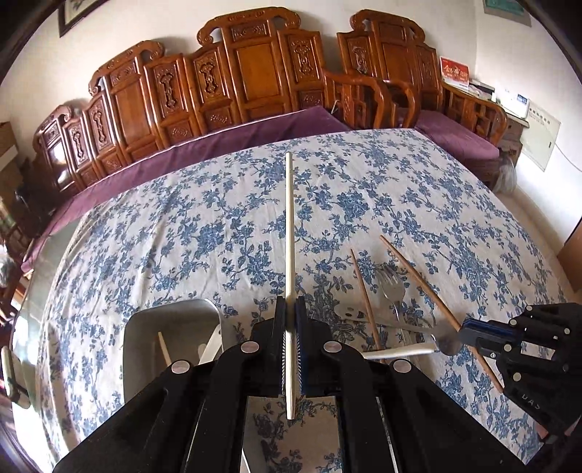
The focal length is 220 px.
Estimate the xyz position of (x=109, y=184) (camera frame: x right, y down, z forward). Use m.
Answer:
(-0.931, -0.325, 0.838)

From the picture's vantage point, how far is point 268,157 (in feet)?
1.541

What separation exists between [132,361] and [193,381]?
0.192 m

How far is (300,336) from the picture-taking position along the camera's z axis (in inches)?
3.44

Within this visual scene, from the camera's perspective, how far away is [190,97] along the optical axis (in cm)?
84.9

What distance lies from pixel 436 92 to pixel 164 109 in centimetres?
160.5

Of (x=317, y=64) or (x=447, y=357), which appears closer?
(x=447, y=357)

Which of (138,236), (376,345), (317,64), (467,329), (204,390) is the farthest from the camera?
(317,64)

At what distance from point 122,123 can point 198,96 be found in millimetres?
466

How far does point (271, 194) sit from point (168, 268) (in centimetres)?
21.0

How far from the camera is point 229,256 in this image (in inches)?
11.89

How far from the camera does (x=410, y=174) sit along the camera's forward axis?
0.384 m

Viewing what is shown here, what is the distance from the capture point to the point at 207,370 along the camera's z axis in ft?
0.227

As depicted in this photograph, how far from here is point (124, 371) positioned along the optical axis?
0.506 feet

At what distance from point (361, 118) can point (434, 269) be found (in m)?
0.700

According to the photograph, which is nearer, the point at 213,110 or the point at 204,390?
the point at 204,390

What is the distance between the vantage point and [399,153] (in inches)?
17.35

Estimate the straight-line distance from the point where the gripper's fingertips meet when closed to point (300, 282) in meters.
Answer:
0.135

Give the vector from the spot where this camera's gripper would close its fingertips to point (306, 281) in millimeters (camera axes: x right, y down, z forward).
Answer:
(19, 5, 134)

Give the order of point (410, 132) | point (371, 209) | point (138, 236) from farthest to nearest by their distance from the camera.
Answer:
point (410, 132) > point (138, 236) > point (371, 209)

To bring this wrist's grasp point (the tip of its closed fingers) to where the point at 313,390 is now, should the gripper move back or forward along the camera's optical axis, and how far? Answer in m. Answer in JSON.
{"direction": "back", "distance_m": 0.064}

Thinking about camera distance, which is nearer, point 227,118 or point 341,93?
point 341,93

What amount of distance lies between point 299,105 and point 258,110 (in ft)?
0.706

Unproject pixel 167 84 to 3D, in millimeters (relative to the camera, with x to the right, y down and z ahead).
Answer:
(-626, -827, 777)

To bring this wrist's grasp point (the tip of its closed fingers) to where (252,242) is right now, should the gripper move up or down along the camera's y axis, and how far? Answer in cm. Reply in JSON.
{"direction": "up", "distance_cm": 4.2}

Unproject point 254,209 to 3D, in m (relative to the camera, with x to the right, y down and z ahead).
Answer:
(-0.059, -0.063, 0.359)

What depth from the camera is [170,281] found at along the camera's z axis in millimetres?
283
